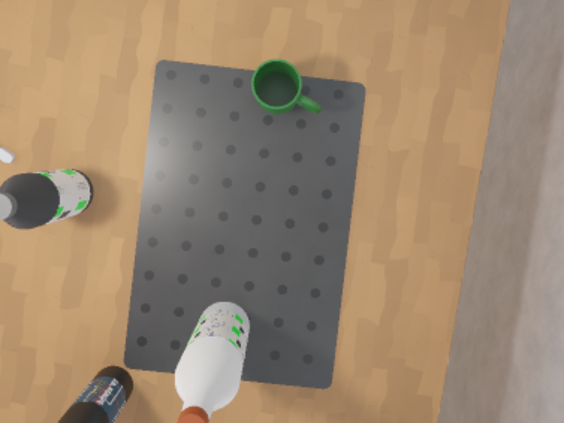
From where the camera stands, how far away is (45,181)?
26.77 inches

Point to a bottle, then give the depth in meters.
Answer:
(210,368), 0.628 meters

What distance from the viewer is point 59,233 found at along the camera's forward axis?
2.727 feet

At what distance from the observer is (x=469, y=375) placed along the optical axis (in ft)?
4.03

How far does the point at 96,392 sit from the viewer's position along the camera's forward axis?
0.77 meters

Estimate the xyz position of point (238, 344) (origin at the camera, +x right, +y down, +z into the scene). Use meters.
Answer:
(-0.055, 0.166, 0.711)

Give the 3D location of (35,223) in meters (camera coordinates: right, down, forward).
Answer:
(-0.299, 0.013, 0.676)

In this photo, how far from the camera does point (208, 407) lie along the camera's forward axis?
57.5 cm

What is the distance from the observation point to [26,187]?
65.6 cm

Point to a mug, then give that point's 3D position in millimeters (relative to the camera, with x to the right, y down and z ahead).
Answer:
[280,87], at (-2, -184, 799)

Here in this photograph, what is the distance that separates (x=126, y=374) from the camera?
84.7 cm

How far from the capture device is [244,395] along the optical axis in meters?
0.86

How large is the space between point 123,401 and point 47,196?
320 mm
